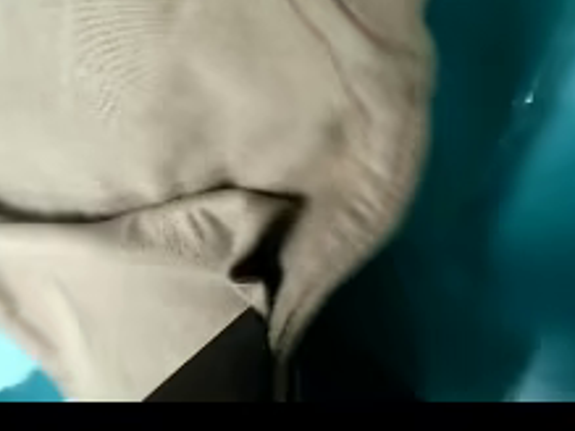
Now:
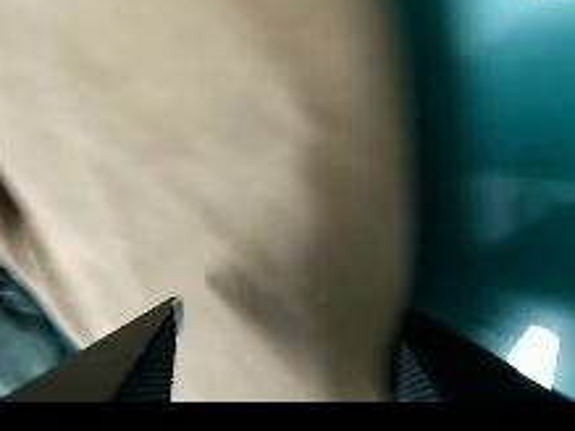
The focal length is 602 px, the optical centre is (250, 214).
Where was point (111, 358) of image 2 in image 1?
on the gripper
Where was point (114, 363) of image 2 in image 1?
on the gripper
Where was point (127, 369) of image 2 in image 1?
on the gripper
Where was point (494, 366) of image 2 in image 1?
on the gripper
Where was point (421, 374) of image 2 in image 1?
on the gripper
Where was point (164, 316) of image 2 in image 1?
on the gripper
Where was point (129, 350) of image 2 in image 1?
on the gripper
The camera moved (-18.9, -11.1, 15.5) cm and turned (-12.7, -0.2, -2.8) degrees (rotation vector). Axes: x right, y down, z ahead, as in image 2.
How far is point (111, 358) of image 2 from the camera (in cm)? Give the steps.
In image 1: it moves with the camera, so can't triangulate
Depth ~ 12.5 cm
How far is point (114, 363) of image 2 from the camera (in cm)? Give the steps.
In image 1: it moves with the camera, so can't triangulate
Depth ~ 12.3 cm
